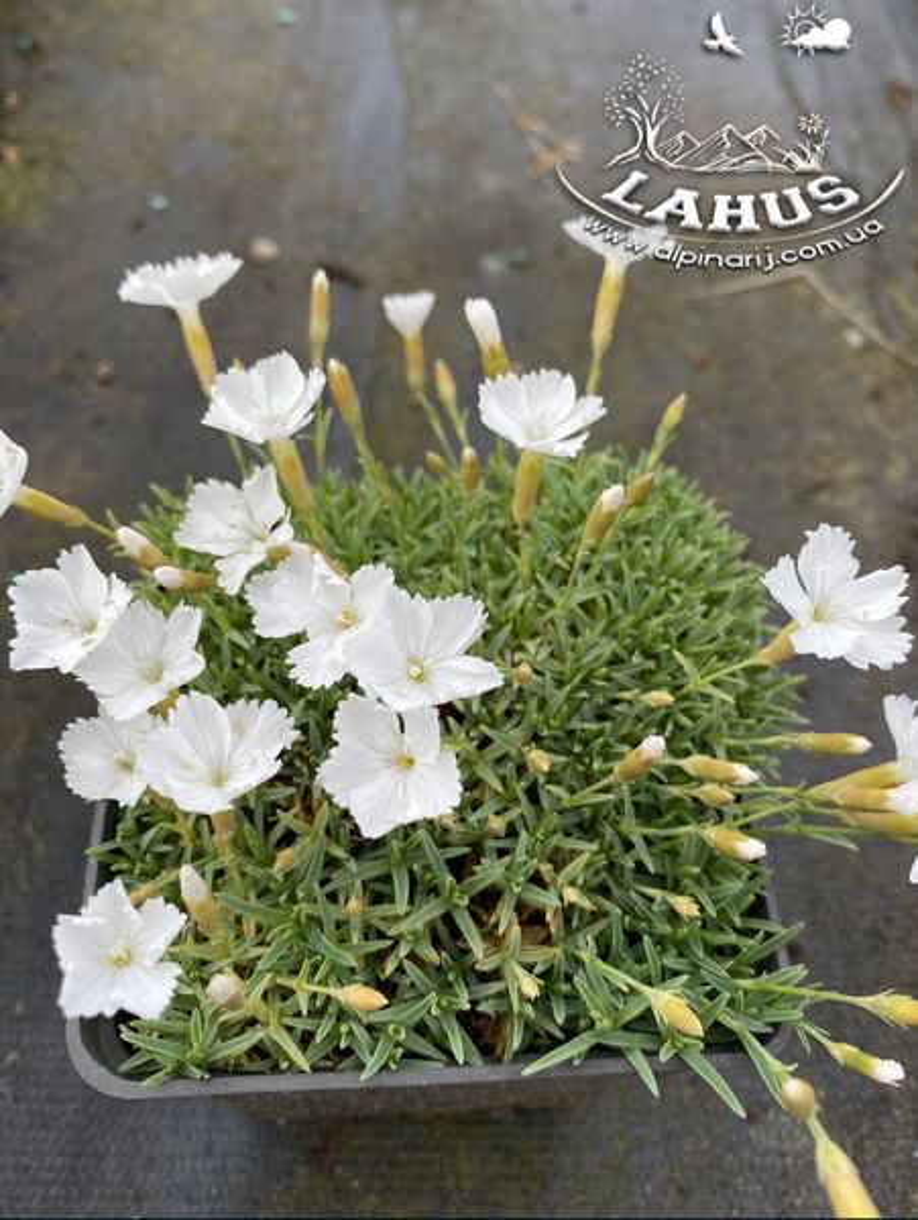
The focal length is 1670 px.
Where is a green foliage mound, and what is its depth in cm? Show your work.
Location: (520, 832)
Opposite edges: (165, 1076), (739, 538)
Size in the image = √((739 - 165)² + (1076 - 538)²) = 787 px
Real size ≈ 10.5 cm
Depth = focal length · real size / size in the image = 1670 · 10.5 / 787 = 22.3 cm
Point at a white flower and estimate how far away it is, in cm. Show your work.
Location: (214, 750)
Opposite edges: (145, 774), (292, 724)
Size in the image = √((292 - 145)² + (774 - 724)²) = 155 px
Real size ≈ 1.8 cm
Depth = focal length · real size / size in the image = 1670 · 1.8 / 155 = 19.4 cm
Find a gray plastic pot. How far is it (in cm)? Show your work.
Location: (349, 1086)
Opposite edges: (68, 1037), (776, 1037)
Size in the image = 776 - 68 = 708 px
Real size ≈ 9.4 cm
Depth = focal length · real size / size in the image = 1670 · 9.4 / 708 = 22.2 cm
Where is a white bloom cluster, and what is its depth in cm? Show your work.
Location: (387, 677)
Opposite edges: (312, 552), (436, 815)
Size in the image = √((436 - 312)² + (815 - 552)²) = 291 px
Real size ≈ 3.4 cm
Depth = focal length · real size / size in the image = 1670 · 3.4 / 291 = 19.5 cm
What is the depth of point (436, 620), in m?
0.192
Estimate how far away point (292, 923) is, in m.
0.215
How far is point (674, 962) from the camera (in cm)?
21.8
